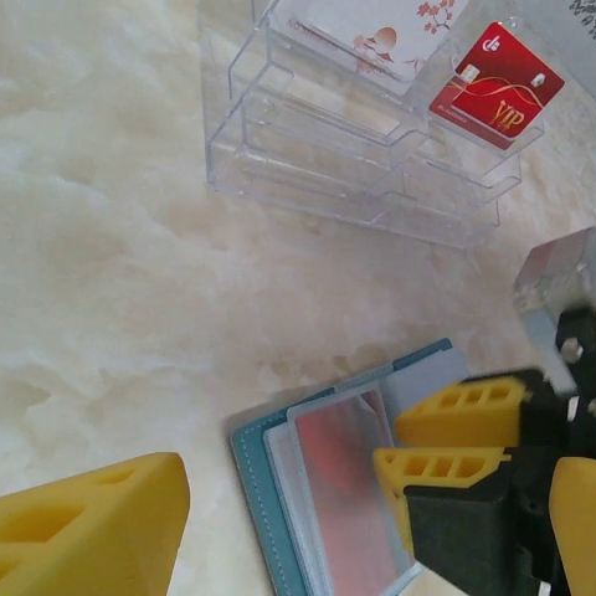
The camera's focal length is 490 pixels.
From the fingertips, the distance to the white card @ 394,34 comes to 209 millimeters.
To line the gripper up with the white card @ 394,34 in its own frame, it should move 11 millimeters right and 85 millimeters up.
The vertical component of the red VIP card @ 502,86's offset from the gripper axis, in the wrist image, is 61 millimeters up.
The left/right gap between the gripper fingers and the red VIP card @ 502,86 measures 77 millimeters right.
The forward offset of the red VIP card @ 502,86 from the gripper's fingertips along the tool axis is 240 millimeters.
